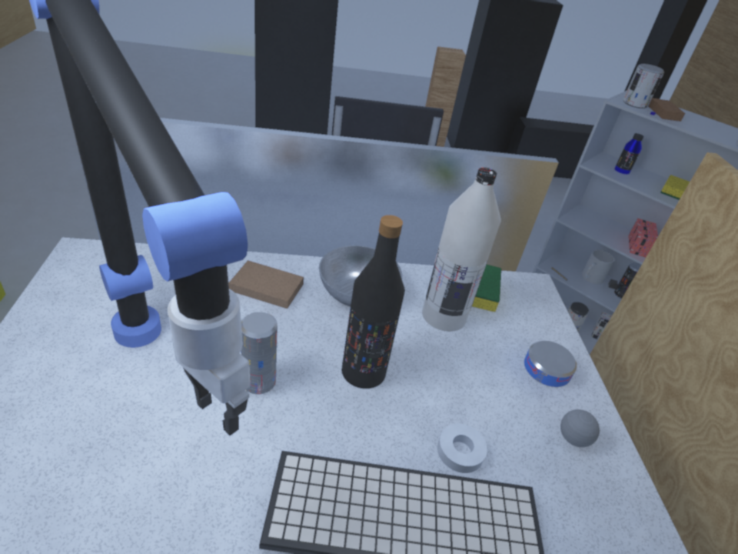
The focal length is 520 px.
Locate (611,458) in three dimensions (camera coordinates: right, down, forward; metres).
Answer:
(0.375, 0.280, 0.803)

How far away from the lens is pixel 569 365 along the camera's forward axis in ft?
2.94

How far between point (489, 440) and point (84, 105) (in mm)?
720

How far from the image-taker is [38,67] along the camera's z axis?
3.95m

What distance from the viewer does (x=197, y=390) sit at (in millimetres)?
532

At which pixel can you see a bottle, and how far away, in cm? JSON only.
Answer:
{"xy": [374, 311], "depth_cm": 73.7}

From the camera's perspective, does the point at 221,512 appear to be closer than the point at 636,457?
Yes

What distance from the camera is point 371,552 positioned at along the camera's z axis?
63.4cm

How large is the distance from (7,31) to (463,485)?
5180mm

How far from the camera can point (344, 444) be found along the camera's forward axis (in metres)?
0.76

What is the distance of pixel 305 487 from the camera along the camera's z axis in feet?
2.25

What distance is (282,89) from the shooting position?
9.758 feet

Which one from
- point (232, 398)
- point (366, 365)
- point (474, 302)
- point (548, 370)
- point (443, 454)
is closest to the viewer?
point (232, 398)

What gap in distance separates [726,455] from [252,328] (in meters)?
0.84

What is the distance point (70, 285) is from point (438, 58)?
2.01m

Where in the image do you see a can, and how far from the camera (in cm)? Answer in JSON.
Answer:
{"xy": [550, 363], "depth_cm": 89.5}

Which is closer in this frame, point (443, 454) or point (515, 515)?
point (515, 515)

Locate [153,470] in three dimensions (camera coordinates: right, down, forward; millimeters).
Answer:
(-288, 258, 693)

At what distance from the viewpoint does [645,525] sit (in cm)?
72.4
